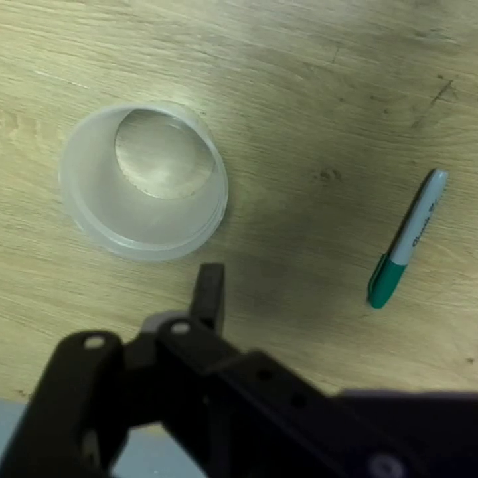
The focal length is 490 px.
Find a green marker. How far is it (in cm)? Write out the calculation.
Pixel: (408, 238)
Endpoints: (371, 307), (440, 169)
Size in pixels = sqrt((440 - 371)^2 + (307 - 169)^2) = 154 px
Actual size ≈ 13.8 cm
Distance from the camera = focal length * actual size / size in pixels = 490 * 13.8 / 154 = 43.9 cm
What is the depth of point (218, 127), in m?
0.396
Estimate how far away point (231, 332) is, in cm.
49.4
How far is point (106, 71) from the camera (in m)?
0.378
